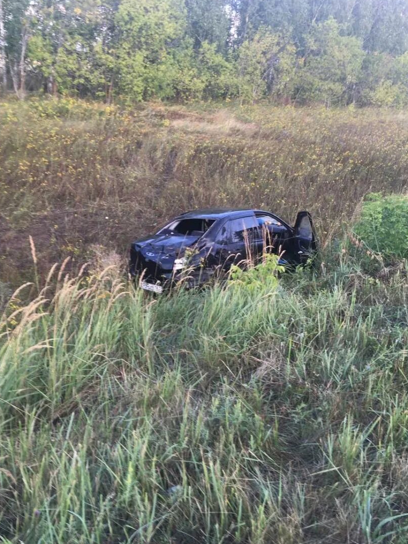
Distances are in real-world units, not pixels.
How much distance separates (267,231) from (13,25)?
19572 millimetres

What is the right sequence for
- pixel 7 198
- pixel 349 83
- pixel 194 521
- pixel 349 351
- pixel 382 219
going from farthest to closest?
1. pixel 349 83
2. pixel 7 198
3. pixel 382 219
4. pixel 349 351
5. pixel 194 521

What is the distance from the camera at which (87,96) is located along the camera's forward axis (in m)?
20.4

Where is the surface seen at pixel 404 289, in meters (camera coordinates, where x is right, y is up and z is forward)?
(2.45, -0.22, 5.38)

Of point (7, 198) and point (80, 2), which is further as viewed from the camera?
point (80, 2)

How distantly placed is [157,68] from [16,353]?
22307 mm

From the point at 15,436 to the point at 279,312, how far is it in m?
2.66

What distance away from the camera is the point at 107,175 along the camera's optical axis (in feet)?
39.3

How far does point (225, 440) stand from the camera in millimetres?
2802

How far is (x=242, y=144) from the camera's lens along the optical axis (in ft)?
47.6

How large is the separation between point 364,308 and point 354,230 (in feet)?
9.93

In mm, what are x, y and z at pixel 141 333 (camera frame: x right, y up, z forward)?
(-573, -568, 4112)

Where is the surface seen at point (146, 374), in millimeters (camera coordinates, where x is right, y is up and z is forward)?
(-460, -821, 3597)

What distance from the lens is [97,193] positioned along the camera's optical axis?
11504 millimetres

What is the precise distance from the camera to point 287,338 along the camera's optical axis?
4109 millimetres

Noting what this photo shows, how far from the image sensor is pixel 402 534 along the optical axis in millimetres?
2224

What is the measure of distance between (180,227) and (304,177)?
6.67 metres

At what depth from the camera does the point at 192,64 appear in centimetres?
2589

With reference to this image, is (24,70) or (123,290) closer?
(123,290)

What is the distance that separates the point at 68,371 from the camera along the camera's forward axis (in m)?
3.38

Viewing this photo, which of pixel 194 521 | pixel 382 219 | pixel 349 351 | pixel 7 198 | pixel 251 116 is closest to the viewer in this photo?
pixel 194 521

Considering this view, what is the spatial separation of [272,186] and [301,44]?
26.0m

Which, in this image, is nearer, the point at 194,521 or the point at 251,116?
the point at 194,521
